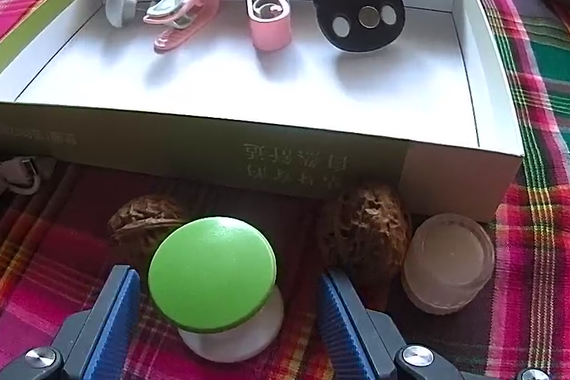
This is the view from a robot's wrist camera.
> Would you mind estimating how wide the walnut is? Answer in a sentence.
The width across the walnut works out to 1.1 inches.
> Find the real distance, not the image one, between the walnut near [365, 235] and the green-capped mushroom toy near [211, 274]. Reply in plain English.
Straight-line distance, the walnut to the green-capped mushroom toy: 1.7 inches.
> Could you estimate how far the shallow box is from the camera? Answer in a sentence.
The shallow box lies at roughly 4.2 inches from the camera.
